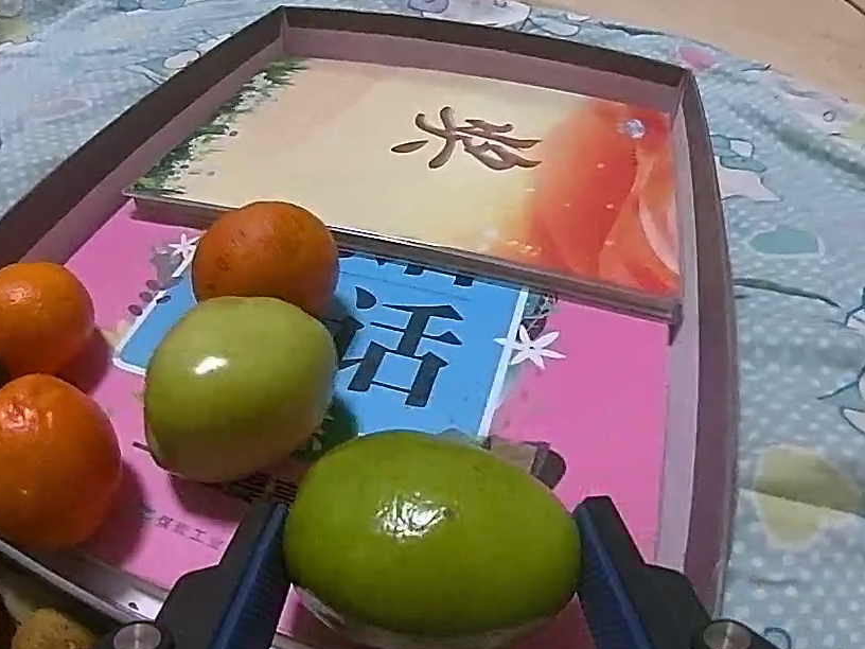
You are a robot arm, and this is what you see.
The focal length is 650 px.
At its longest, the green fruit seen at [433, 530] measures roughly 5 cm.
